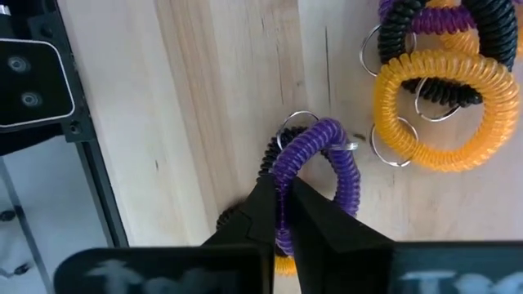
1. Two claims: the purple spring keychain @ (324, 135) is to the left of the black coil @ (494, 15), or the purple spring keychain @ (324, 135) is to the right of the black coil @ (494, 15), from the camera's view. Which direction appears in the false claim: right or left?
Right
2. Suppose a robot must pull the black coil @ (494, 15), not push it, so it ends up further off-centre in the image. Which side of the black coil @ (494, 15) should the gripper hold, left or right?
Right
